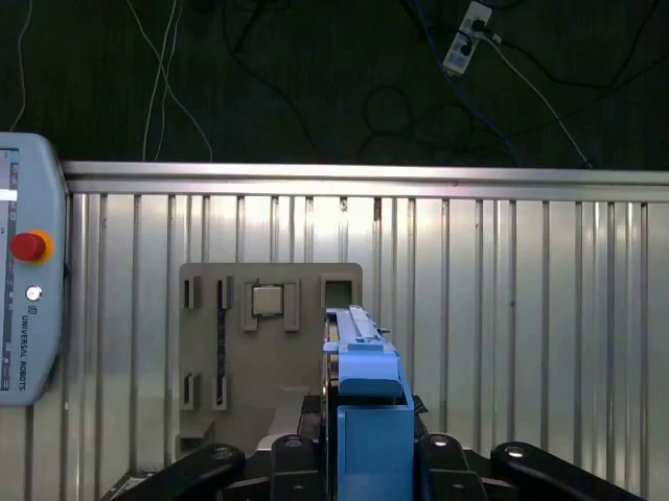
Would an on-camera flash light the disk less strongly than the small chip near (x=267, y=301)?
no
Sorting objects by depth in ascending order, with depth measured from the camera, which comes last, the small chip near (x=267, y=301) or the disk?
the small chip
